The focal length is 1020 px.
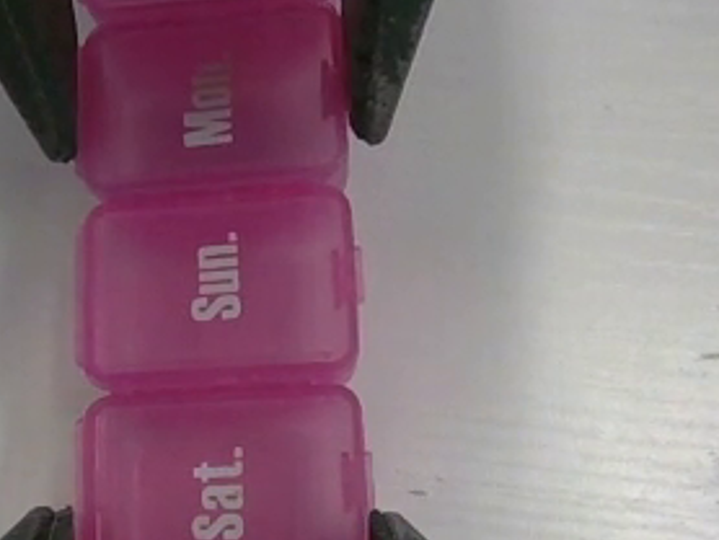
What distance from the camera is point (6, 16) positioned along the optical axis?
118mm

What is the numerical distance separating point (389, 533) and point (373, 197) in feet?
0.202

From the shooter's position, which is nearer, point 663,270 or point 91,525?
point 91,525

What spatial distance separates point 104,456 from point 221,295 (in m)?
0.027

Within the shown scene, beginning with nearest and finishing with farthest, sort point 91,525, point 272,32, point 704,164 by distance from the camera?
point 91,525
point 272,32
point 704,164

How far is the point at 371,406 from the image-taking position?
16.0 cm

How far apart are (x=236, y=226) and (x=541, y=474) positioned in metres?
0.060

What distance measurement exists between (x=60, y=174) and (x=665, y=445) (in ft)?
0.352

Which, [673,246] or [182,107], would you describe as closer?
[182,107]

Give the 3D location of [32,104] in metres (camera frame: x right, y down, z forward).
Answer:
(-0.044, -0.022, 0.135)

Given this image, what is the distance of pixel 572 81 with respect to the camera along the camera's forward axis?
180 millimetres

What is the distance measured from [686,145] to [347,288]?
0.069 meters

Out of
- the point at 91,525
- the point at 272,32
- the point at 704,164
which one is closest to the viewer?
the point at 91,525

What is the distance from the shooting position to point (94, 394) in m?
0.159

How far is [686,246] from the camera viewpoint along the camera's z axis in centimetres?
17.1

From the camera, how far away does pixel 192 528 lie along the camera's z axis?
13.0 cm

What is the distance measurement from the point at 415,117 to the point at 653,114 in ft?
0.127

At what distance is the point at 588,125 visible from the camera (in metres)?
0.177

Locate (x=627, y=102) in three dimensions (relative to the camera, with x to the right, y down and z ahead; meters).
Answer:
(0.043, -0.027, 0.179)

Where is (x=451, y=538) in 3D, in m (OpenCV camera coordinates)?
(0.014, 0.041, 0.153)

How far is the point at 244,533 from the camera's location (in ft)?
0.425

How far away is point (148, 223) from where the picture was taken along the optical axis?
142 millimetres

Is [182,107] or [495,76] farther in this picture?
[495,76]
